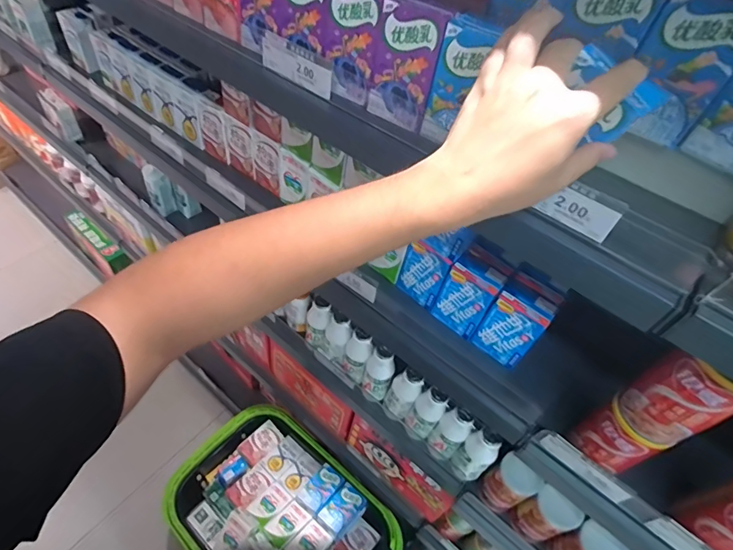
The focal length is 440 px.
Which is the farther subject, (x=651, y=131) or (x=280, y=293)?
(x=651, y=131)

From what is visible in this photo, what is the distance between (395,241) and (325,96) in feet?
0.766

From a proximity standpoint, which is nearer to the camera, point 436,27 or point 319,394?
point 436,27

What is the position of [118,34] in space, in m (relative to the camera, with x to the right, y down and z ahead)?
(-0.501, -0.485, 0.850)

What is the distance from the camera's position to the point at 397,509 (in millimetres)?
1045

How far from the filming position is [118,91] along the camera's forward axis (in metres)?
0.897

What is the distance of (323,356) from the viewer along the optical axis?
85.4cm

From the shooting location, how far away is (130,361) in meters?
0.285

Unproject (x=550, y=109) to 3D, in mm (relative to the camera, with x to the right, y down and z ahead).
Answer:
(116, -105, 290)

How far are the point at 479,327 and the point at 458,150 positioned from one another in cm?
33.9

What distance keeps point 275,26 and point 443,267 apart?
35.0cm

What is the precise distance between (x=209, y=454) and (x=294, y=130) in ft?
2.852

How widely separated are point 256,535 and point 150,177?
85.7cm

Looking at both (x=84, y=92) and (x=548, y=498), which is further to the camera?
(x=84, y=92)

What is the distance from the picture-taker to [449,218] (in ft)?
1.011

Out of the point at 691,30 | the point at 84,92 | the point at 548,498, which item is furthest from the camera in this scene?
the point at 84,92

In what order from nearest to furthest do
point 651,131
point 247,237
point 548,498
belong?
point 247,237, point 651,131, point 548,498

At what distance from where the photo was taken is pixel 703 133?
37.5 centimetres

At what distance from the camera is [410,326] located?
0.667 metres

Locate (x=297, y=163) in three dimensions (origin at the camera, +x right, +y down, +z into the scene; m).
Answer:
(-0.109, -0.173, 0.680)

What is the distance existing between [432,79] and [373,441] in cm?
75.7

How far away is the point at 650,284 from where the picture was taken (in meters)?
0.357

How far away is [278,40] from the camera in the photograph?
0.463 metres
